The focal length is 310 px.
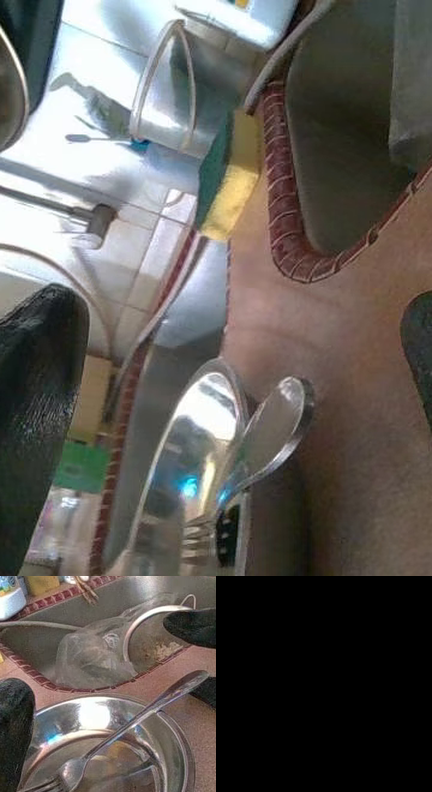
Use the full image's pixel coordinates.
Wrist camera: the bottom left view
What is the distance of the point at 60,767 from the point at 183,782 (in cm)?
9.0

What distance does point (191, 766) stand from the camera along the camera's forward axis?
0.626ft

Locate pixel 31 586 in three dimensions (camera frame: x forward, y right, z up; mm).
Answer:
(587, -150, 192)

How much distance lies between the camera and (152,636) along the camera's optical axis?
1.959ft

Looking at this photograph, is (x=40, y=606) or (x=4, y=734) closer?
(x=4, y=734)

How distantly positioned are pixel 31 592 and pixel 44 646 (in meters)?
0.12

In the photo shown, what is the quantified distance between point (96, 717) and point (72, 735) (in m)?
0.02

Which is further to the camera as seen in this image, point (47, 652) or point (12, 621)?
point (47, 652)

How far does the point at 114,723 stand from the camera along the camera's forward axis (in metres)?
0.24

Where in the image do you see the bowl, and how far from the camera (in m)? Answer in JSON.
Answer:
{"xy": [166, 744], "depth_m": 0.215}

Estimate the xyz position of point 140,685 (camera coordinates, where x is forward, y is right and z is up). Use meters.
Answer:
(0.300, 0.032, -0.001)

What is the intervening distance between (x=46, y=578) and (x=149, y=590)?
0.730 feet

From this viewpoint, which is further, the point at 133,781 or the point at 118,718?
the point at 118,718

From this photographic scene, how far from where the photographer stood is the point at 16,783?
0.288ft

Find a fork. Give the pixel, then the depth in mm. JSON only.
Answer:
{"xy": [72, 774], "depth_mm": 220}

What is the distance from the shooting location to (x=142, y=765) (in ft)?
0.72

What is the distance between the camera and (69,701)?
249mm

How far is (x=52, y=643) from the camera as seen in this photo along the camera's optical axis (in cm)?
57.5

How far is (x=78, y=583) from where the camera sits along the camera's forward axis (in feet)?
1.97
